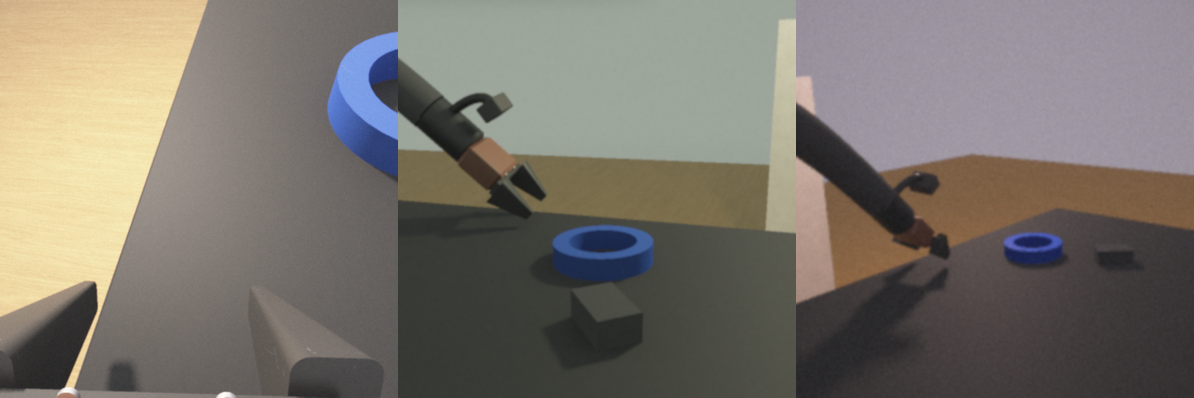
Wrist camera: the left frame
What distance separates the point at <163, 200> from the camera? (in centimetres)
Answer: 18.1
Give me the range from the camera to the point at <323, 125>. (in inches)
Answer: 7.9
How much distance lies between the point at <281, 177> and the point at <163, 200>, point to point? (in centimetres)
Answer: 7.0
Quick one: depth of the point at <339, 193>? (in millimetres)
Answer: 172
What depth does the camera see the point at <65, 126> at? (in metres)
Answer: 1.301
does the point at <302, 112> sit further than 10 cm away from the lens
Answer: Yes
